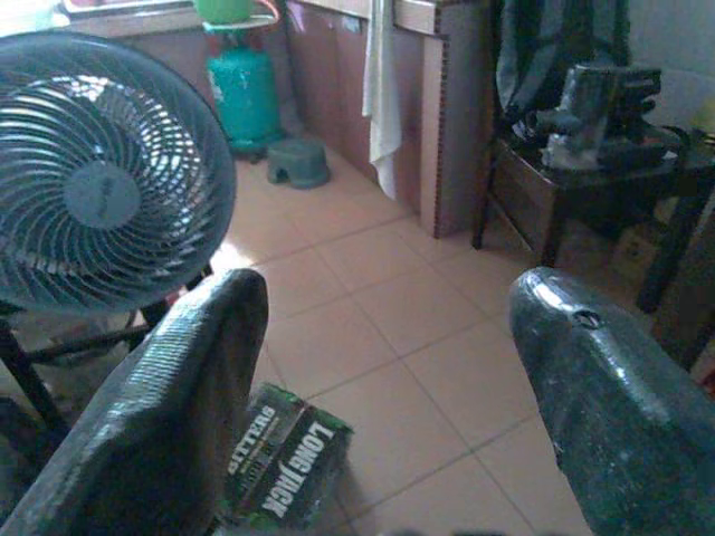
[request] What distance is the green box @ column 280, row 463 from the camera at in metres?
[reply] 0.704
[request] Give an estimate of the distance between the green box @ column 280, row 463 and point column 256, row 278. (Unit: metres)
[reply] 0.687
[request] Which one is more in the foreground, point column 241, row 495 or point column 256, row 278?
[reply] point column 256, row 278
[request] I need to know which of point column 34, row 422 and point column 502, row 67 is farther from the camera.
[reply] point column 502, row 67
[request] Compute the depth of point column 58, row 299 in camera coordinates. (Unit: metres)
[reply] 0.410
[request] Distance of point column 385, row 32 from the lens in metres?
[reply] 1.143
